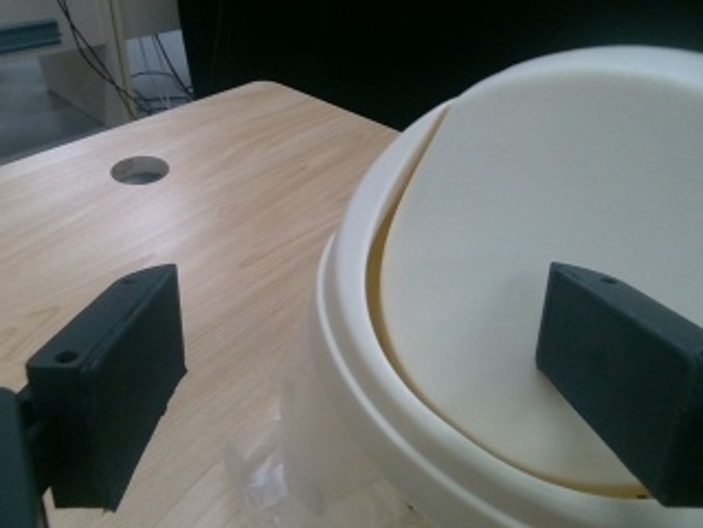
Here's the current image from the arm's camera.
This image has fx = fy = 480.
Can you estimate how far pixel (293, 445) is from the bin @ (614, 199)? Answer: 113mm.
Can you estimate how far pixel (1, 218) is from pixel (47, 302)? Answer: 108mm.
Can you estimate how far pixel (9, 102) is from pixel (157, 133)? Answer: 1795mm.
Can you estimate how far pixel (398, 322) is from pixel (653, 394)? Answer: 54mm.
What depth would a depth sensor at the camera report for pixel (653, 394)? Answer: 72mm.
